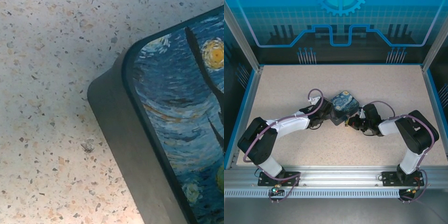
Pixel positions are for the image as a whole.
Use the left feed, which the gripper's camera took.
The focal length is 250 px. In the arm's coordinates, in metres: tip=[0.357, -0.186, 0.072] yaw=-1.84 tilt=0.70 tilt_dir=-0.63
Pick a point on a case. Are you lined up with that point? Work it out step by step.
Case: at (200, 117)
Going straight down, the gripper lands at: (70, 158)
Offset right in the image ≈ 0.036 m
Offset up in the image ≈ 0.021 m
Image right, in the arm's axes = (cos(yaw), sin(yaw)) = (cos(-1.84), sin(-1.84)) = (-0.266, -0.964)
Image up, in the arm's axes = (-sin(yaw), cos(yaw)) = (0.964, -0.266)
Move = offset right × image right + offset up × image up = 0.036 × (-0.266, -0.964) + 0.021 × (0.964, -0.266) = (0.011, -0.040) m
New position = tip + move = (0.357, -0.186) + (0.011, -0.040) = (0.368, -0.226) m
Distance to move = √(0.011² + (-0.040)²) = 0.041 m
Lined up (within 0.02 m)? 0.041 ≥ 0.02, so no
